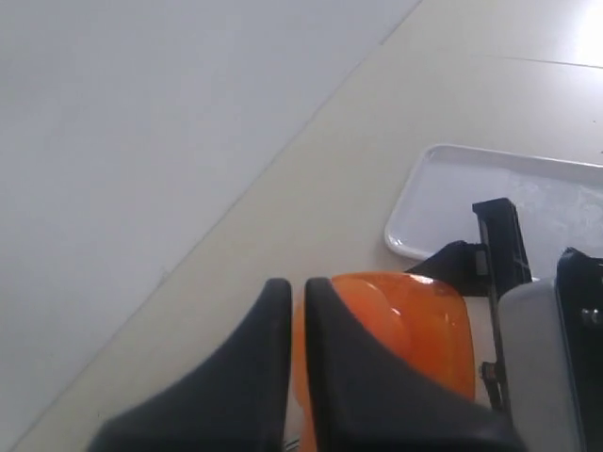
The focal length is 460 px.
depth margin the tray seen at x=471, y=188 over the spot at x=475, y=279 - 26.8 centimetres
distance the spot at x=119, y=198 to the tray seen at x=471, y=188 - 37.8 centimetres
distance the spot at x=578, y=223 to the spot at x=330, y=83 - 37.7 centimetres
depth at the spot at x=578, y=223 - 46.9 centimetres
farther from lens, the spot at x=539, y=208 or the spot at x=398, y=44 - The spot at x=398, y=44
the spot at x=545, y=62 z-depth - 68.2 centimetres
